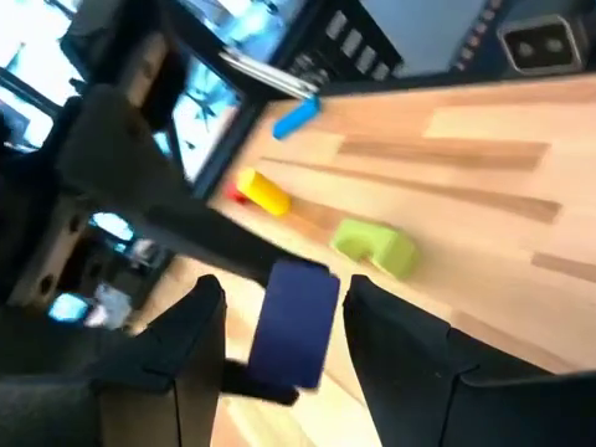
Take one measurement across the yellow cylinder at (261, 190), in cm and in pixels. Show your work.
True span ≈ 7.3 cm
Edge pixels: (238, 174), (289, 210)
Span in pixels = √((289 - 238)² + (210 - 174)²) = 62 px
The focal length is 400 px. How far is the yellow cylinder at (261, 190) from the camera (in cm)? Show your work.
Distance = focal length · true span / span in pixels = 400 · 7.3 / 62 = 47.1 cm
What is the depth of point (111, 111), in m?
0.112
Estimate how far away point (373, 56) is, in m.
0.695
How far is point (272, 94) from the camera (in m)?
0.630
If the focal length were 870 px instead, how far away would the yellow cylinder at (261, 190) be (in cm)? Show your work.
Distance = focal length · true span / span in pixels = 870 · 7.3 / 62 = 102.4 cm
